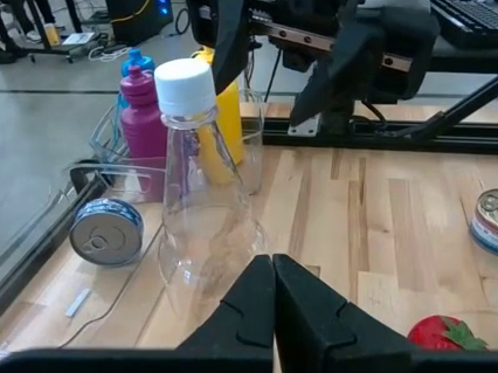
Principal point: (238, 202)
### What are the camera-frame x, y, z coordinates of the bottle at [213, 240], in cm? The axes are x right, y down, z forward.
(-1.7, 2.5, 25.4)

